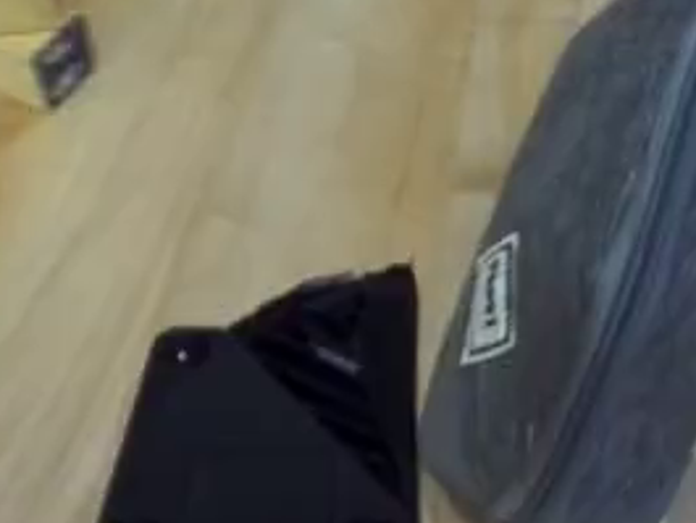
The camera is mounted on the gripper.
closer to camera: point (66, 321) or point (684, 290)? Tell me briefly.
Going with point (684, 290).

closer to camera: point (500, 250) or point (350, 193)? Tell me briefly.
Going with point (500, 250).

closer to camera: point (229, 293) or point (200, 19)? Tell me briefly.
Going with point (229, 293).

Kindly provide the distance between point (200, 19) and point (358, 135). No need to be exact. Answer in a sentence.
I get 9 centimetres.

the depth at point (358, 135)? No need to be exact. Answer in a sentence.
That's 37 centimetres.

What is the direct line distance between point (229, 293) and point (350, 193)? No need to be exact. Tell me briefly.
Roughly 6 centimetres in a straight line.

